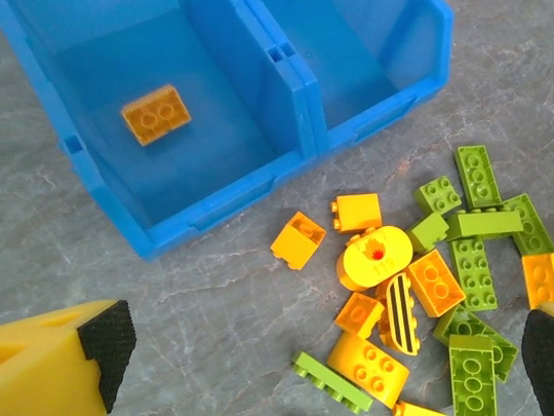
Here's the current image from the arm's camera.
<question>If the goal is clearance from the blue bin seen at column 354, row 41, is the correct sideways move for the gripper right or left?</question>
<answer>left</answer>
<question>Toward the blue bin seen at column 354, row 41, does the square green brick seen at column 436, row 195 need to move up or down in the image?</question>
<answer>up</answer>
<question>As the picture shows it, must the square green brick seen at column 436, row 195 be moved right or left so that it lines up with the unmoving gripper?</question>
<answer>left</answer>
